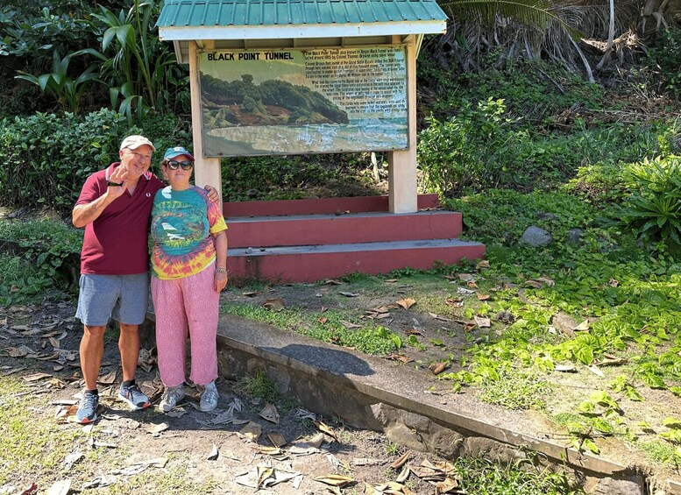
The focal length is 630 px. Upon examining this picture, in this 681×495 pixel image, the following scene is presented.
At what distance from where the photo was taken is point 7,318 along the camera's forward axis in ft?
18.3

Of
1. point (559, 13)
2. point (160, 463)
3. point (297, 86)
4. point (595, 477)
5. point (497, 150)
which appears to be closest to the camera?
point (595, 477)

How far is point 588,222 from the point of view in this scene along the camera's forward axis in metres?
6.64

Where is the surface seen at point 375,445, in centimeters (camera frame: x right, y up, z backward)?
(20, -112, -357)

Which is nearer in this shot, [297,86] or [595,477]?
[595,477]

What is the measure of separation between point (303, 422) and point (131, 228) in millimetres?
1575

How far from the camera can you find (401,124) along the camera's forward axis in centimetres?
645

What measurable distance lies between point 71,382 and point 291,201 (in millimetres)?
3357

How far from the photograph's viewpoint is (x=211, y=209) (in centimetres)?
389

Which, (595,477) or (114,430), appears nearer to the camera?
(595,477)

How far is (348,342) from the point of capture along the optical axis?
4.25m

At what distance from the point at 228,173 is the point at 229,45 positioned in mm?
2811

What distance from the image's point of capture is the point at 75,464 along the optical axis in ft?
11.1

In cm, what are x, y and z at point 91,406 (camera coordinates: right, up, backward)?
(-153, -98, -388)

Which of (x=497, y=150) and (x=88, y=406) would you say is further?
(x=497, y=150)

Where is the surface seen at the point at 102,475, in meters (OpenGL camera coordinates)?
(-1.25, -1.20, -3.30)

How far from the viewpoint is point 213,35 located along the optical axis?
5.66 metres

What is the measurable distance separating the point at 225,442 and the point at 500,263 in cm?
326

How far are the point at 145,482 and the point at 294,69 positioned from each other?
4.32 m

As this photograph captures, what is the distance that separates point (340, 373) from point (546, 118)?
815cm

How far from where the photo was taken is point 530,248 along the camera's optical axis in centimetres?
629

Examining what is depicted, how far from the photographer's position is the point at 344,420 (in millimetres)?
3803

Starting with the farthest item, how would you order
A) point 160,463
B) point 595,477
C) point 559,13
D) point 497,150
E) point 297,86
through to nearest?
point 559,13
point 497,150
point 297,86
point 160,463
point 595,477
